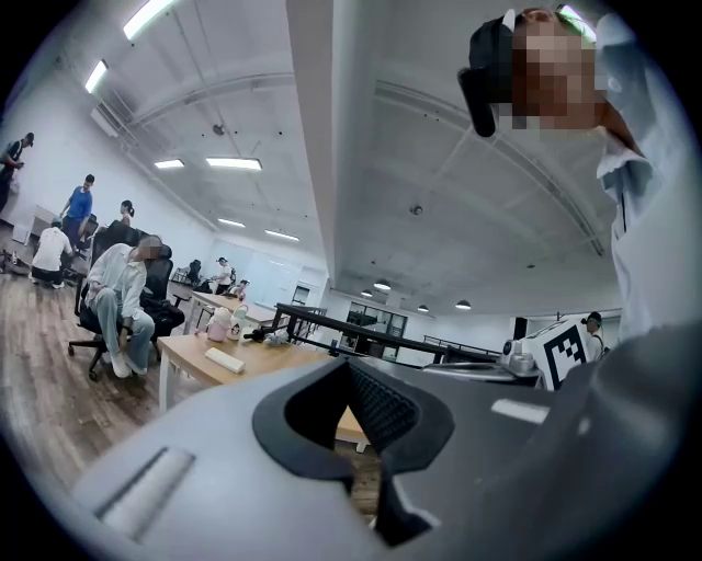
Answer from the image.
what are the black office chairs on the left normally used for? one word sitting
Depth estimate for the spot seen at column 219, row 325, please. [m] Tell me briefly. 0.69 meters.
Compute the depth of the point at column 293, row 168 in camera coordinates. [m] Answer in a sentence. The point at column 293, row 168 sits about 3.11 meters away.
What's the depth of the spot seen at column 226, row 361 in this frame (m)? Tell me briefly. About 0.52 meters.
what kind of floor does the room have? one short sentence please the room has a wood-look plank floor.
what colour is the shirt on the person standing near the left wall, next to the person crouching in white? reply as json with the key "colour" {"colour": "blue"}
So how far away from us is the point at column 378, row 274 in this picture (m)? Tell me briefly. 6.30 meters from the camera.
